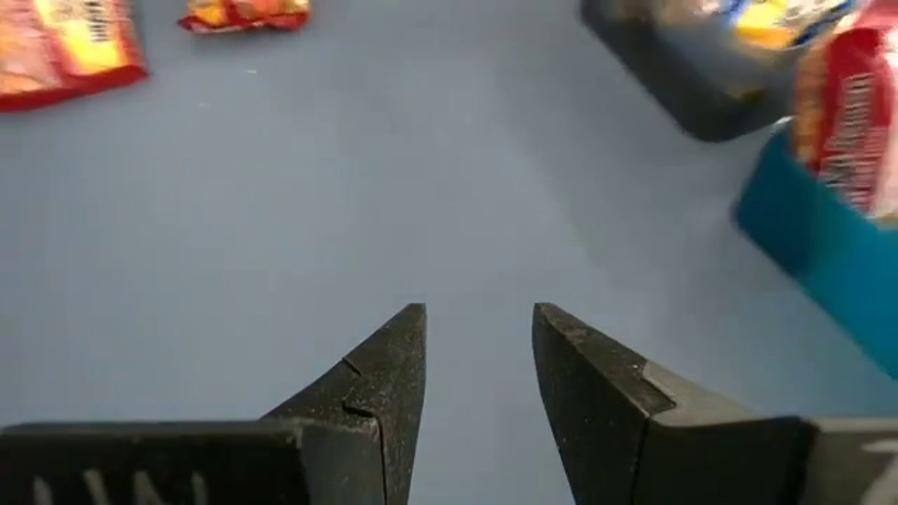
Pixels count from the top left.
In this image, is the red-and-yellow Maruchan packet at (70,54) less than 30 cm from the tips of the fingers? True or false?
false
